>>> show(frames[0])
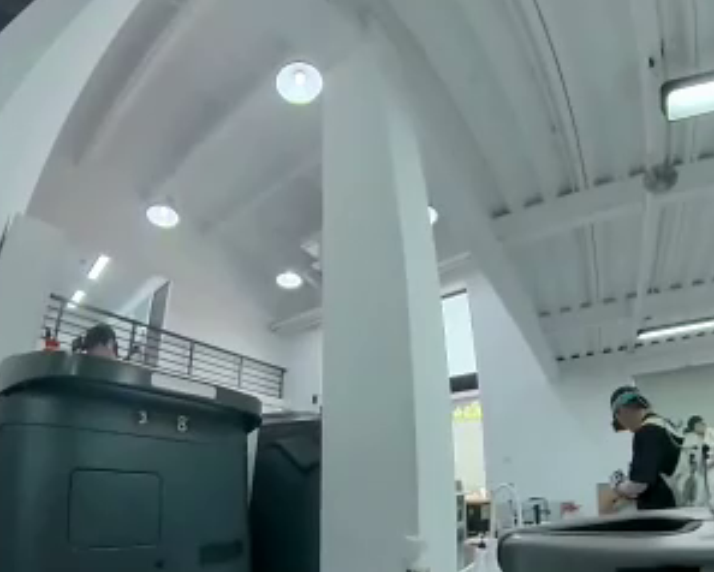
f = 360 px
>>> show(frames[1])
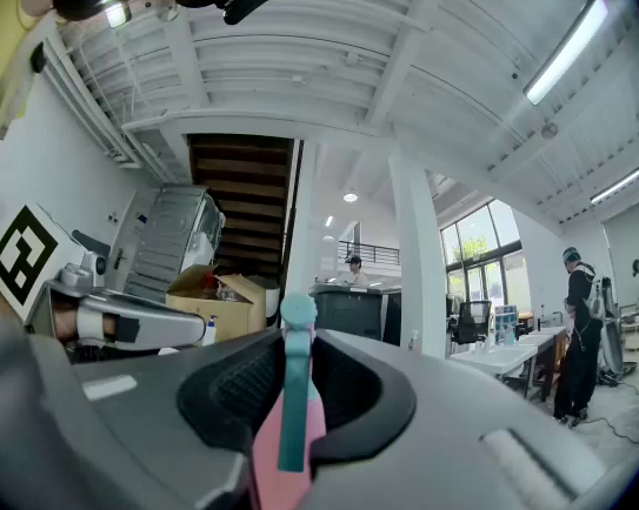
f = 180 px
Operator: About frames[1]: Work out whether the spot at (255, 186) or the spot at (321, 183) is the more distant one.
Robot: That would be the spot at (321, 183).
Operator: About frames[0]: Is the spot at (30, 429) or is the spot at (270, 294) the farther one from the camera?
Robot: The spot at (270, 294) is deeper.
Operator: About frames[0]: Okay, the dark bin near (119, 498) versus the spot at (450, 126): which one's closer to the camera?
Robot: The dark bin near (119, 498), I think.
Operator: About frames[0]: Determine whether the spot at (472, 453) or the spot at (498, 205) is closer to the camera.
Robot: Pretty sure it's the spot at (498, 205).
